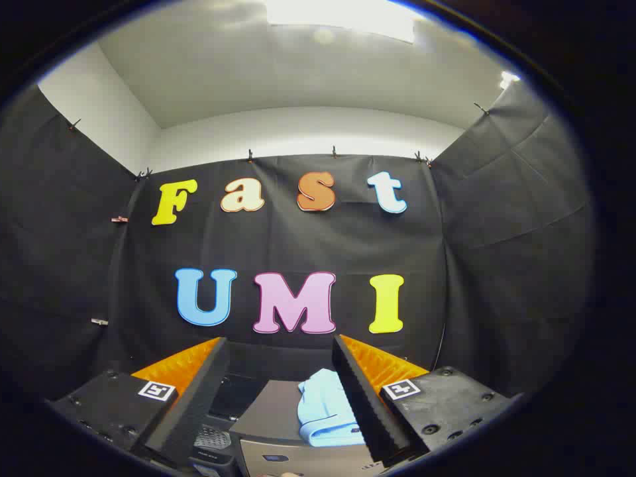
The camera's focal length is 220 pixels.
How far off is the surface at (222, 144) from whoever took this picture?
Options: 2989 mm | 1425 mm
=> 1425 mm
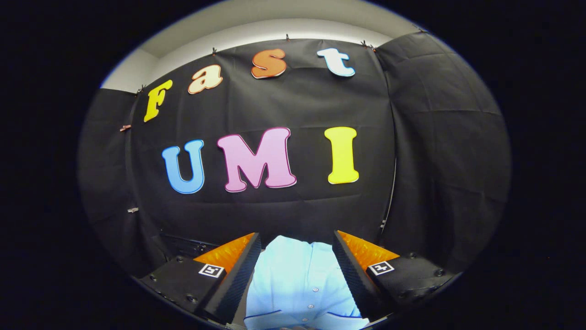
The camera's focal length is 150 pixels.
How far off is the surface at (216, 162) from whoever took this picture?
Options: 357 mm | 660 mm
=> 660 mm
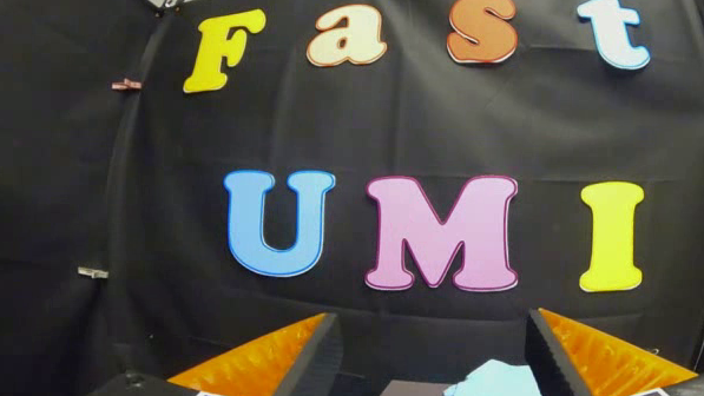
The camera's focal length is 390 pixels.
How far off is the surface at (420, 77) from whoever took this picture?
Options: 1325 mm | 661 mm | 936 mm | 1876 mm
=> 936 mm
